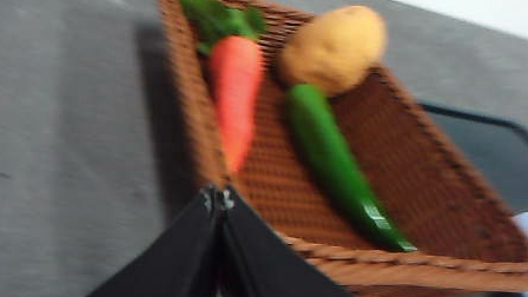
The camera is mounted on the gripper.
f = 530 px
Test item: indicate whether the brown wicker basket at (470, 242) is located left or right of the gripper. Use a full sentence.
To line up with the brown wicker basket at (470, 242), the gripper must shift right.
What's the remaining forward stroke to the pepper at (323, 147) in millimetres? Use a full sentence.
The forward offset of the pepper at (323, 147) from the gripper's fingertips along the tool axis is 205 millimetres.
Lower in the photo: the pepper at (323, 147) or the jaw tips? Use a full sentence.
The jaw tips are lower in the photo.
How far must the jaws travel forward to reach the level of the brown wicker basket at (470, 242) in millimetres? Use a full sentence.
The brown wicker basket at (470, 242) lies ahead of the gripper tips, along the gripper axis, by 151 millimetres.
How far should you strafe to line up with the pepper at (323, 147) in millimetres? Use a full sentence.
Lining my fingers up with the pepper at (323, 147) takes a sideways move of 70 millimetres right.
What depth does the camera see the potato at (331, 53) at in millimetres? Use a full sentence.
From the viewpoint of this photo, the potato at (331, 53) is 416 millimetres away.
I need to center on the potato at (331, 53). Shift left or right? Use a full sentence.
From the hand's current position, the potato at (331, 53) is to the right.
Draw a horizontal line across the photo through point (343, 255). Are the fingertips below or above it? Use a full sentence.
The fingertips appear above point (343, 255) in the photo.
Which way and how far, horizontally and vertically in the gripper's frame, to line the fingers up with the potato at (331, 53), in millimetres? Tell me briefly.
Move the gripper 88 millimetres right and 43 millimetres down.
